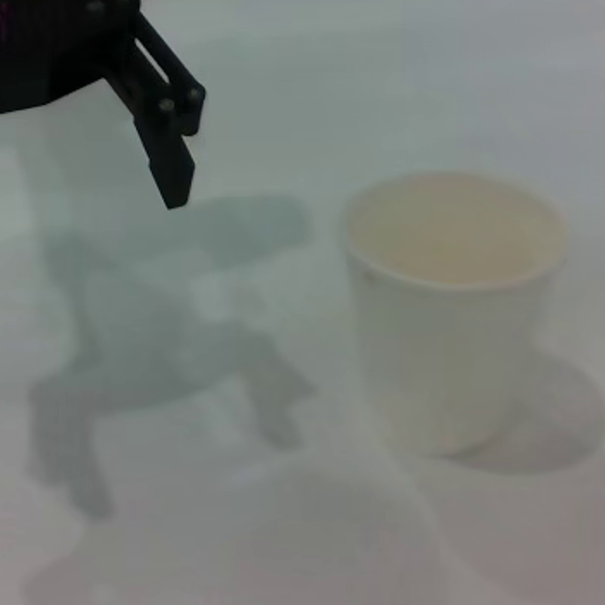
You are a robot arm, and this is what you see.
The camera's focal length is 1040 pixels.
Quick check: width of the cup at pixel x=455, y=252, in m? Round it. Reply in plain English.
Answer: The cup at pixel x=455, y=252 has a width of 0.06 metres.
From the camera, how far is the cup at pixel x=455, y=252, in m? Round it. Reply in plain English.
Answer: The depth of the cup at pixel x=455, y=252 is 0.37 metres.
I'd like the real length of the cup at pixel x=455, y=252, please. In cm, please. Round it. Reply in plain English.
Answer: The real-world length of the cup at pixel x=455, y=252 comes to approximately 10 centimetres.
